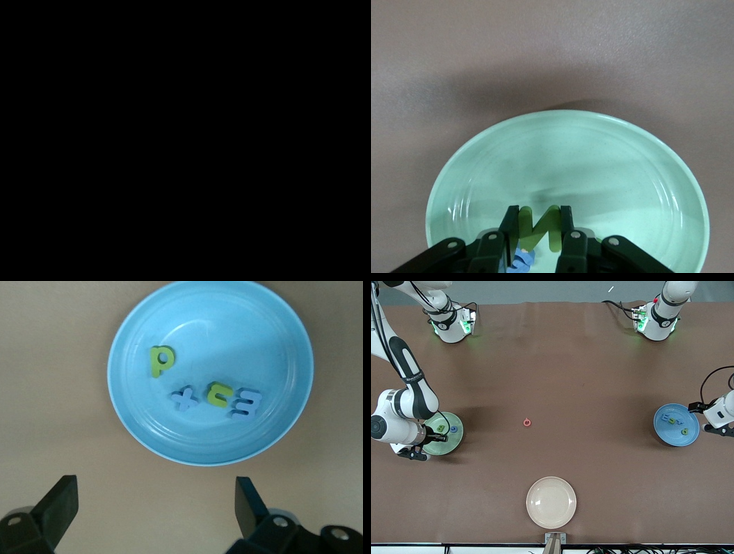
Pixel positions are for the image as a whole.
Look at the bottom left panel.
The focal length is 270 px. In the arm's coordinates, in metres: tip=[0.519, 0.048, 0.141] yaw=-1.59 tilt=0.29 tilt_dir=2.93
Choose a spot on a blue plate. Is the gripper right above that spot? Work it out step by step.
Blue plate: at (158, 303)
Spot straight below the gripper: (170, 399)
Gap right in the picture ≈ -0.008 m
Gap up in the picture ≈ 0.102 m
Picture right, in the arm's axes = (cos(yaw), sin(yaw)) = (cos(-1.59), sin(-1.59)) = (-0.019, -1.000)
Picture up, in the arm's axes = (-sin(yaw), cos(yaw)) = (1.000, -0.019)
Move = gap right × picture right + gap up × picture up = -0.008 × (-0.019, -1.000) + 0.102 × (1.000, -0.019) = (0.102, 0.006) m
Target = tip + move = (0.519, 0.048) + (0.102, 0.006) = (0.621, 0.054) m
Length of the move = √(0.102² + 0.006²) = 0.102 m
Lined up (within 0.02 m)? 0.102 ≥ 0.02, so no
